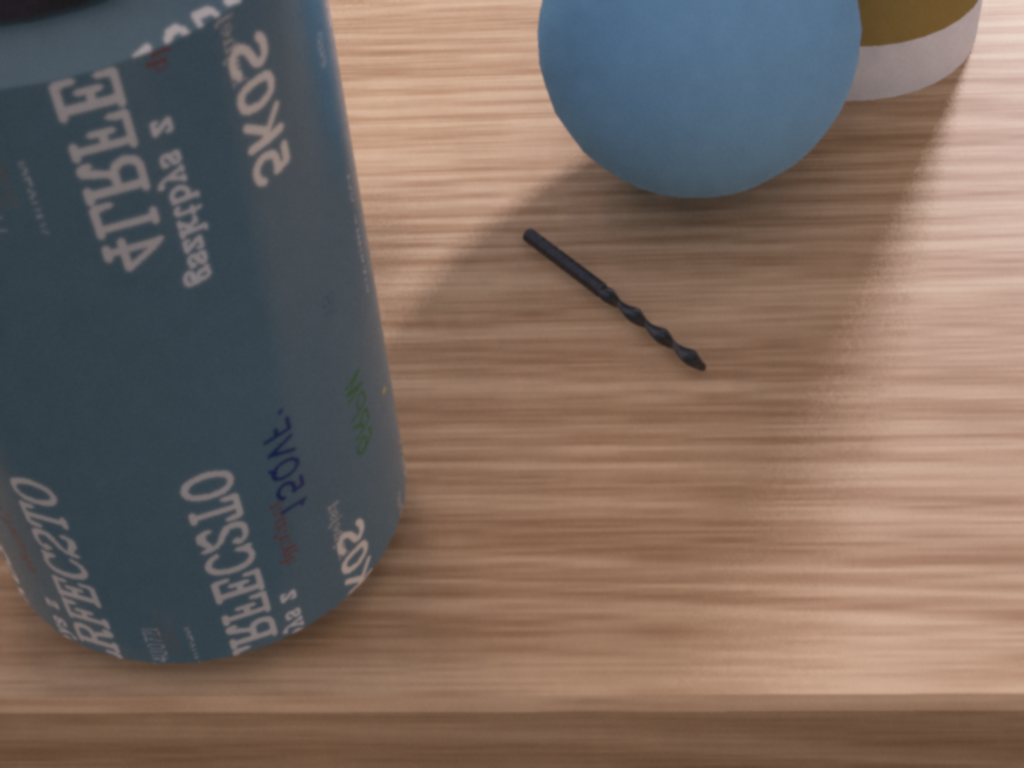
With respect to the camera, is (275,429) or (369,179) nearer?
(275,429)

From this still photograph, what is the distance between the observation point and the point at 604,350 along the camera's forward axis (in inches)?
12.85

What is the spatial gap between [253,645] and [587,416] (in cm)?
8.0

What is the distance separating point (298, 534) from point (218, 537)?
0.048 ft

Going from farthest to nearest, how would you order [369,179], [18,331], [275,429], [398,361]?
[369,179]
[398,361]
[275,429]
[18,331]

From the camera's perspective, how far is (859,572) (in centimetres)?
28.6

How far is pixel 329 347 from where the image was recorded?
0.804ft

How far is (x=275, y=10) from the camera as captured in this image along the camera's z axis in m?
0.204

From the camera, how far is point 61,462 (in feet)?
0.777

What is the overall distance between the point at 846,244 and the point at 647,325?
0.163 feet

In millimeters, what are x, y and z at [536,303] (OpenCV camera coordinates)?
(5, -17, 337)

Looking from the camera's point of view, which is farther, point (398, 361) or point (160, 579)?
point (398, 361)

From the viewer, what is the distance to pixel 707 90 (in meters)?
0.311

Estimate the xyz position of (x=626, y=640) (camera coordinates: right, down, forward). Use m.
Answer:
(0.020, 0.044, 0.279)

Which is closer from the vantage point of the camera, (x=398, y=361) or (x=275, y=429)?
(x=275, y=429)

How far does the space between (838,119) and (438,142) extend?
0.091 metres

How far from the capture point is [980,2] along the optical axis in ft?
1.240

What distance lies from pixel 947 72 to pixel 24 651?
0.241m

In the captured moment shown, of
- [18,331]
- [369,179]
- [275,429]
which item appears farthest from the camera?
[369,179]

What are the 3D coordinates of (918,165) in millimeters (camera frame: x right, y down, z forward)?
(90, -48, 359)

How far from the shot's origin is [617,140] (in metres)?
0.325

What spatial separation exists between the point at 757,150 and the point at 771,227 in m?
0.030

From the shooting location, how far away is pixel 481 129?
377 mm
